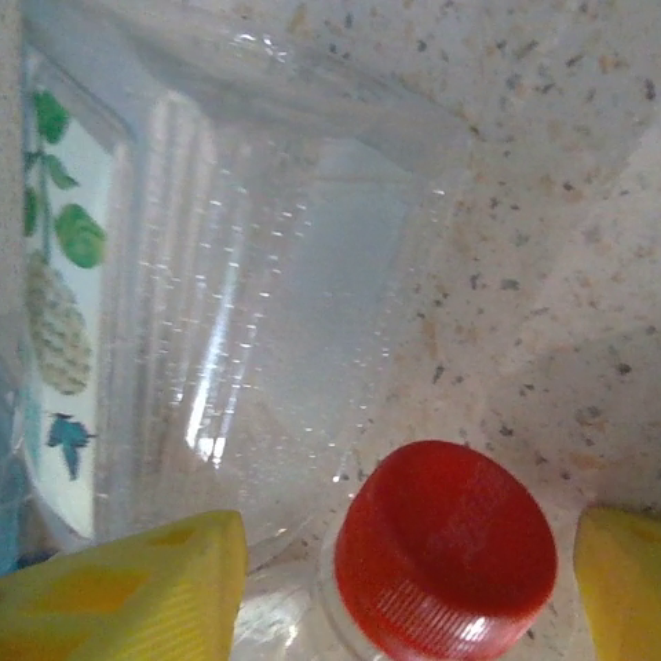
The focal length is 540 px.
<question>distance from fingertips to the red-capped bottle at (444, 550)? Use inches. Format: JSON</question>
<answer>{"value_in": 0.7}</answer>
